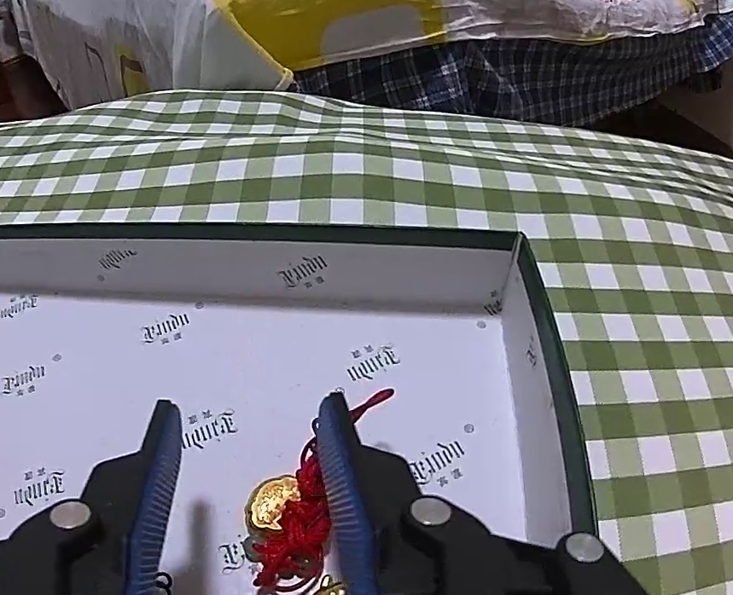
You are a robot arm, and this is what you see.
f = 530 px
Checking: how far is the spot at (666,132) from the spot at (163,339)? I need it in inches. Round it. 63 in
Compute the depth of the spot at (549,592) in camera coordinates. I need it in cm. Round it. 7 cm, roughly.
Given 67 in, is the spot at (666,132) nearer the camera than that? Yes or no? Yes
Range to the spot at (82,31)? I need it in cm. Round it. I'd say 61 cm.
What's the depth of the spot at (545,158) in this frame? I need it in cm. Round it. About 31 cm.
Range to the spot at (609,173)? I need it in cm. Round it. The spot at (609,173) sits about 28 cm away.
